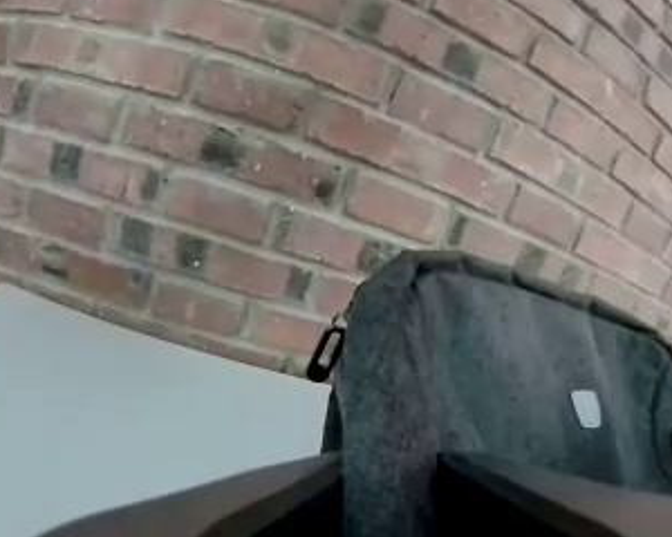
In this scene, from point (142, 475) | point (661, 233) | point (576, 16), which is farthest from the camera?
point (661, 233)

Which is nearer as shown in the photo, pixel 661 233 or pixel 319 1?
pixel 319 1

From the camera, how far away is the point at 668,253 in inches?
15.39

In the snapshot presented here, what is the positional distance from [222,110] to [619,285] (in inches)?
22.75

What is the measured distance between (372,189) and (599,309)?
249 millimetres

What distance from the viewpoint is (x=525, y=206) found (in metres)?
0.36

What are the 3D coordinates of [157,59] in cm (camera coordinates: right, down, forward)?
(-18.7, -21.1, 30.7)

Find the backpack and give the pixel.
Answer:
(536, 377)

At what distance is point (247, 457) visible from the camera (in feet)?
1.04

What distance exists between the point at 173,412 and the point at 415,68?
431 mm

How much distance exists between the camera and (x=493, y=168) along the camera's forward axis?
34.9 cm

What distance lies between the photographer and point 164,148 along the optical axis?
0.34 metres

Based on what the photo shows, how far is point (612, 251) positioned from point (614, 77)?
0.24 m

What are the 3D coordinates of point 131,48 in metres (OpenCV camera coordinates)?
(-0.218, -0.225, 0.301)

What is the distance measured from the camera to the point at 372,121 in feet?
1.09

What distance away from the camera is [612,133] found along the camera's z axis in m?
0.33

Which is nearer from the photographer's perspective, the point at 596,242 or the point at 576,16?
the point at 576,16

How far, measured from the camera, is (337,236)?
37.0cm
